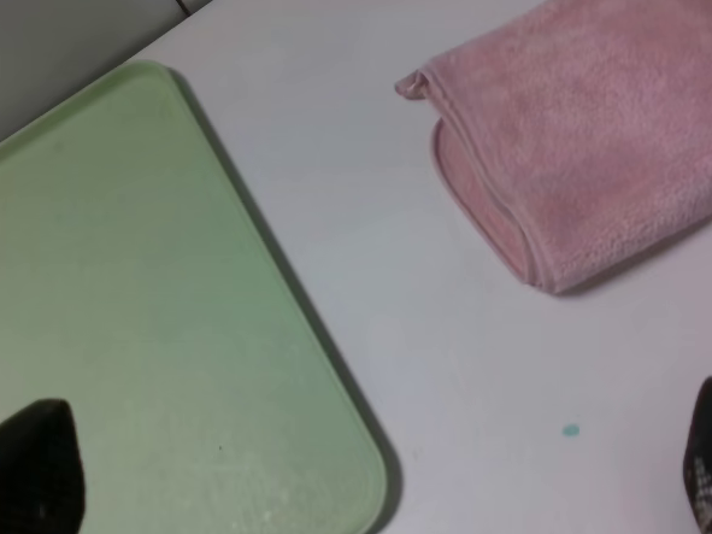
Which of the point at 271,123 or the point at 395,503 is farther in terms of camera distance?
the point at 271,123

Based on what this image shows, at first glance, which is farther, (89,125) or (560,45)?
(89,125)

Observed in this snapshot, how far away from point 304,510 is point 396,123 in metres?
0.27

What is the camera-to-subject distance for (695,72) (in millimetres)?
435

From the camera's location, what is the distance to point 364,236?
50.3cm

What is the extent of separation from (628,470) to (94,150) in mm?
472

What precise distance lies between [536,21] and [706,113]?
5.33 inches

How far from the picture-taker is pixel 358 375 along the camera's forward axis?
0.46 metres

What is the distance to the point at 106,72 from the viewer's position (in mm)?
644

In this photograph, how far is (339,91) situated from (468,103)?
11.8 centimetres

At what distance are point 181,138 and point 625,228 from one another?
353 mm

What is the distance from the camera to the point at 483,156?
18.22 inches

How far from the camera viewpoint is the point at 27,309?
1.850 ft

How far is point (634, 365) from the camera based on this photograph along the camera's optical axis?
41.3 cm

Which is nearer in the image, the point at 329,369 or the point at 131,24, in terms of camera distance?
the point at 329,369

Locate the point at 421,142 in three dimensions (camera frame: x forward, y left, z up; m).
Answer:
(0.519, -0.046, 0.088)

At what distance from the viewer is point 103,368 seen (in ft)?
1.70

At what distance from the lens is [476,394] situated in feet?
1.42

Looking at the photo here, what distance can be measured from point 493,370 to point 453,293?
0.06m

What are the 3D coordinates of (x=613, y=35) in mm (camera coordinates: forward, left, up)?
(466, -162, 146)

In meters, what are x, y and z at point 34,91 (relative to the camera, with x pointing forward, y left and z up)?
(0.620, 0.272, 0.149)
